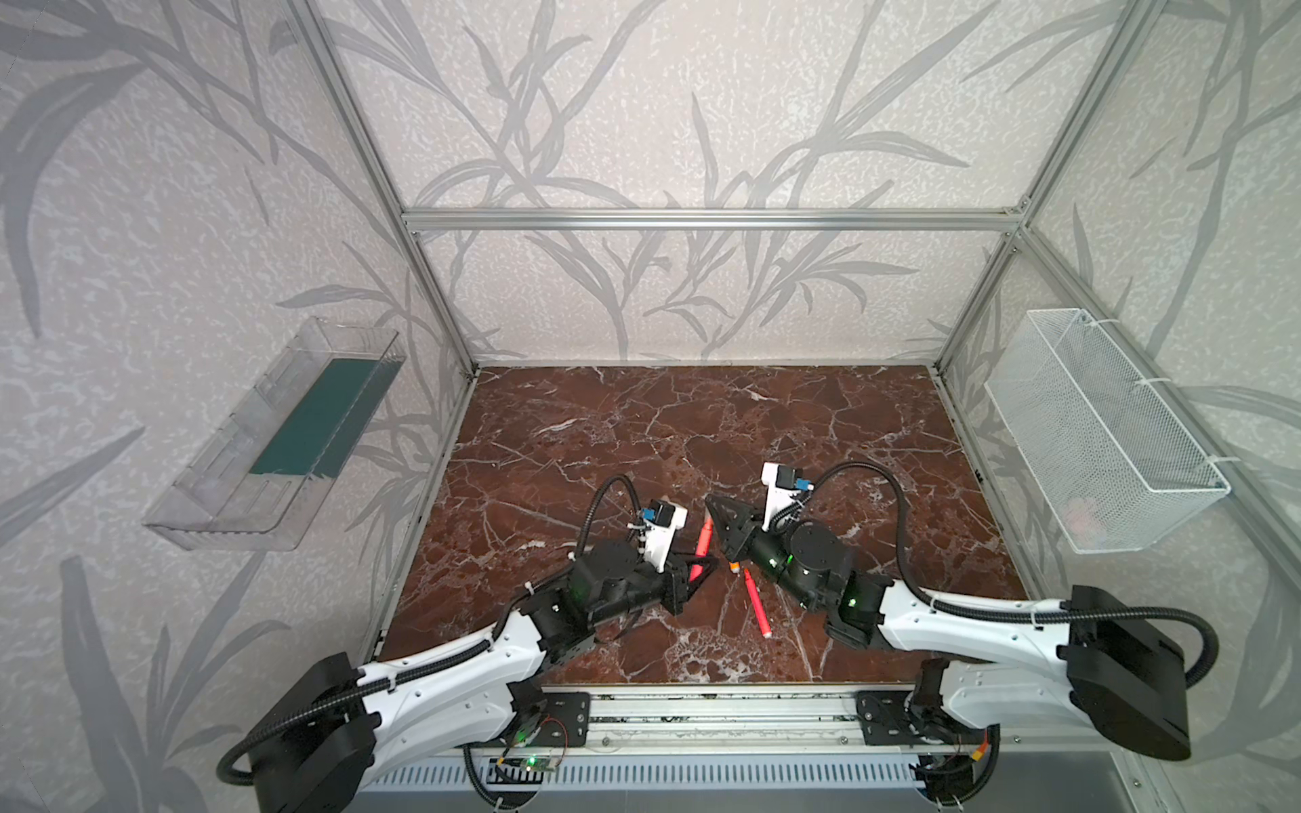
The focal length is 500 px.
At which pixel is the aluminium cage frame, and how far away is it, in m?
(465, 355), 1.226 m
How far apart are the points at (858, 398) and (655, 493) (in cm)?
53.3
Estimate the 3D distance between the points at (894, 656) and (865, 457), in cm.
39.5
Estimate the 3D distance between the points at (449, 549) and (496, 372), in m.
0.462
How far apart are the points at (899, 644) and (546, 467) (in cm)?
73.7
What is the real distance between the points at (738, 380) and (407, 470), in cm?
75.2
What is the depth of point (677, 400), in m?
1.172
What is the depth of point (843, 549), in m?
0.572
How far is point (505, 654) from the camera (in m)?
0.535
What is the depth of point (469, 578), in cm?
89.7
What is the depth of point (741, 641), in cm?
83.0
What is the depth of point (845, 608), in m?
0.603
